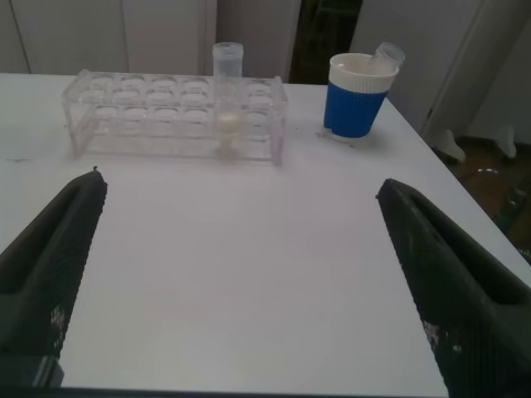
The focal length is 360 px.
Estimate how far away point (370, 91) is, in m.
0.406
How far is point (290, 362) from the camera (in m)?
0.237
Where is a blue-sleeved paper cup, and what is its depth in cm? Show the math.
Position in the image: (358, 86)
Opposite edges: (332, 135), (368, 56)
Size in pixels = √((368 − 332)² + (135 − 56)²) = 87 px
Real size ≈ 10.4 cm
Depth = focal length × real size ÷ size in pixels = 360 × 10.4 ÷ 87 = 43.0 cm
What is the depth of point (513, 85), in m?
1.666
